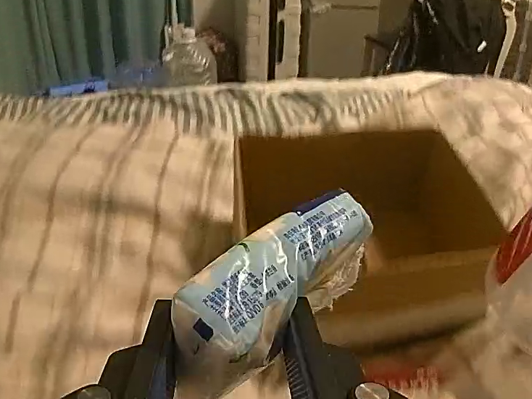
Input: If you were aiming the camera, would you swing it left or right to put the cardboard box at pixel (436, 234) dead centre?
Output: right
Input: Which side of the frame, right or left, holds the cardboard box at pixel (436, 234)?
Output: right
